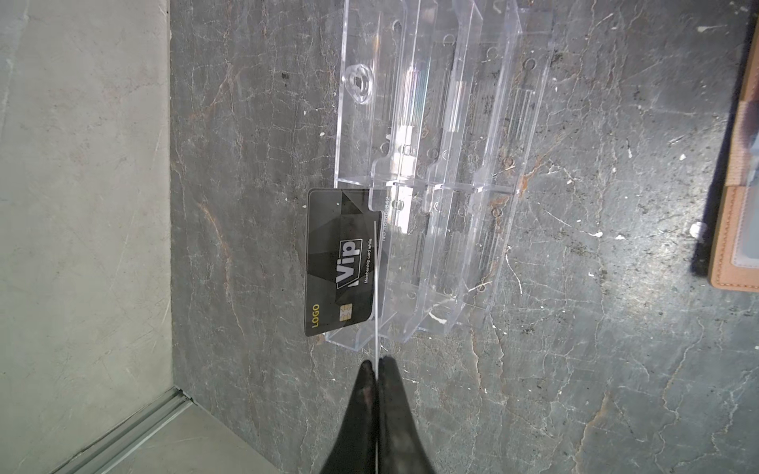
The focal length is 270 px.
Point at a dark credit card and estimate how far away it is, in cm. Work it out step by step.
Location: (344, 226)
Edges: (341, 327), (345, 189)
Size in pixels = √((345 − 341)² + (327 − 189)²) = 138 px
Real size ≈ 8.4 cm
Distance = focal length × real size / size in pixels = 270 × 8.4 / 138 = 16.4 cm
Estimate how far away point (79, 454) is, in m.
0.40
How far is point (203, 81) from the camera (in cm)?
30.0
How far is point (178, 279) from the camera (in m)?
0.40
